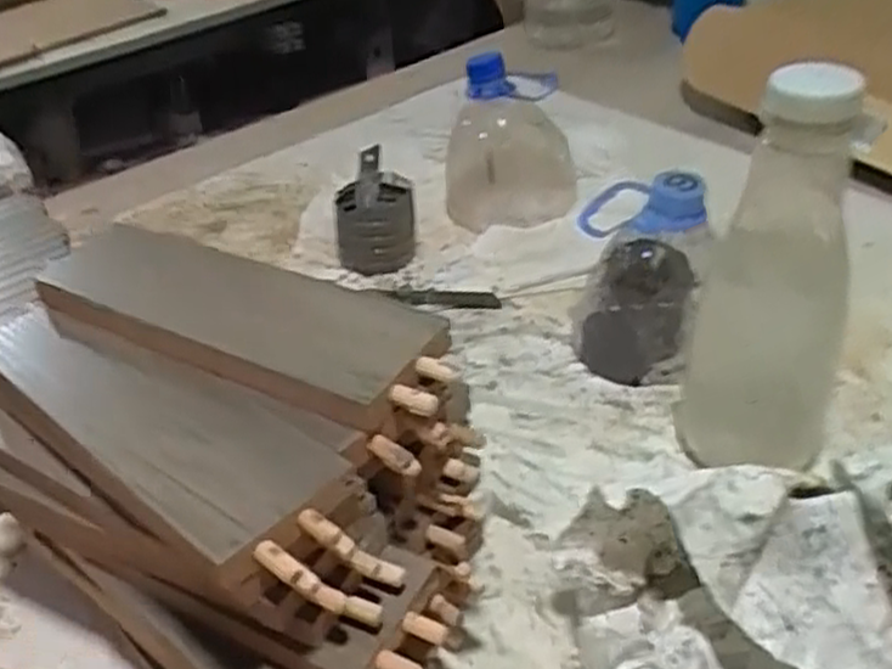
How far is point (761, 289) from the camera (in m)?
0.440
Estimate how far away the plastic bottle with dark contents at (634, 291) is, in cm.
57.7
